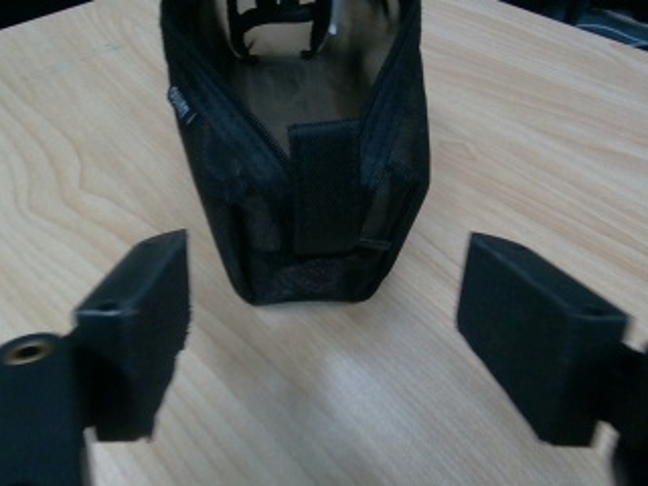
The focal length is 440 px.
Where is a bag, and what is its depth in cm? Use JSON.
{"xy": [331, 197], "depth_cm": 11.7}
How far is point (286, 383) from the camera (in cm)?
15.5
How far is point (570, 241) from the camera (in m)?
0.20
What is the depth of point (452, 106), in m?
0.26
